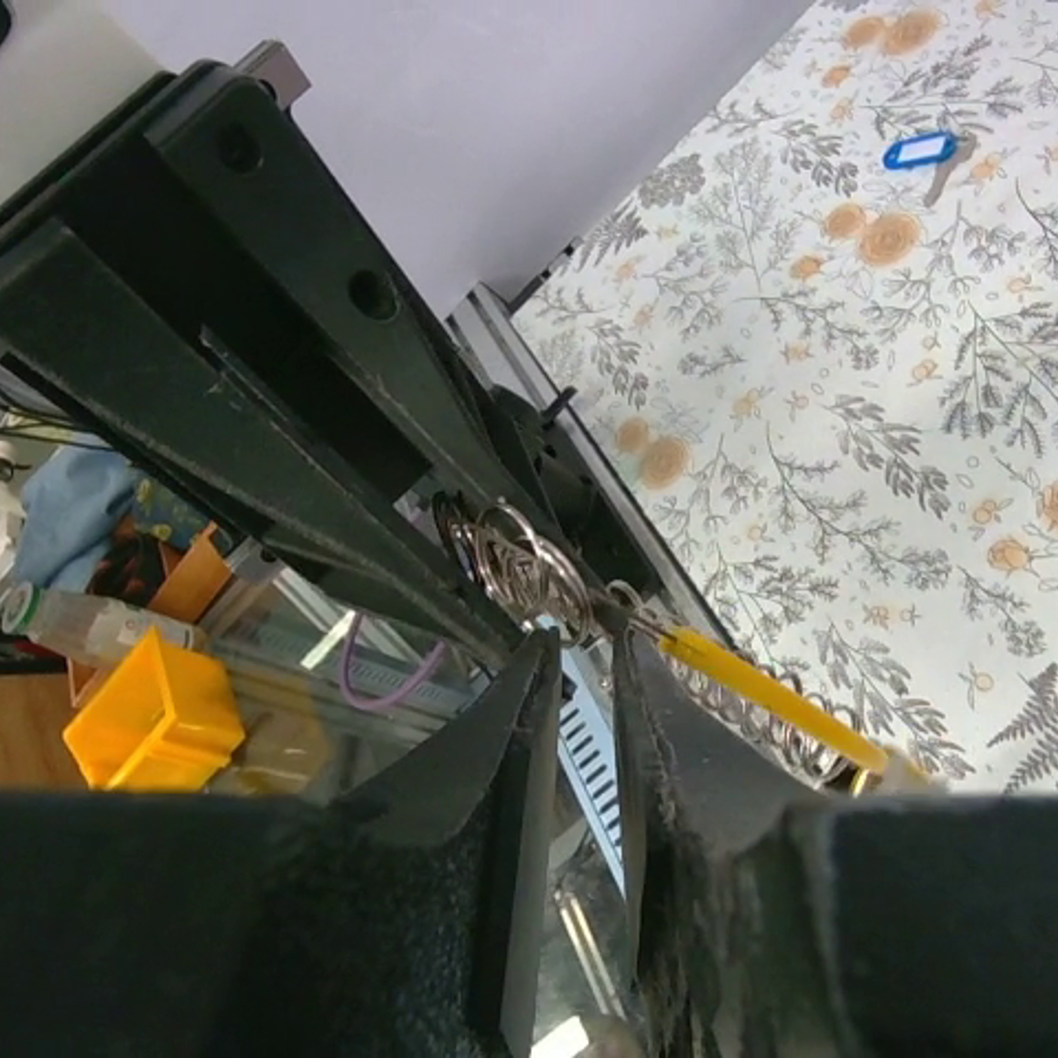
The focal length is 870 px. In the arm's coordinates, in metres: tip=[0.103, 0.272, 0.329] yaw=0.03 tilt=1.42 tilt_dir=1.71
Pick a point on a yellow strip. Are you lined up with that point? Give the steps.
Yellow strip: at (704, 655)
Going straight down, the gripper lands at: (1031, 870)
Gap right in the picture ≈ 0.007 m (measured in the arm's xy plane; from this camera angle, the point appears left of the landing spot)
Gap up in the picture ≈ 0.005 m
Picture right, in the arm's axes = (cos(yaw), sin(yaw)) = (cos(0.03), sin(0.03)) = (1.000, 0.030)
Picture up, in the arm's axes = (-sin(yaw), cos(yaw)) = (-0.030, 1.000)
Move = gap right × picture right + gap up × picture up = 0.007 × (1.000, 0.030) + 0.005 × (-0.030, 1.000) = (0.007, 0.005) m
New position = tip + move = (0.103, 0.272) + (0.007, 0.005) = (0.110, 0.277) m
Length of the move = √(0.007² + 0.005²) = 0.009 m
Lined up (within 0.02 m)? 0.009 < 0.02, so yes
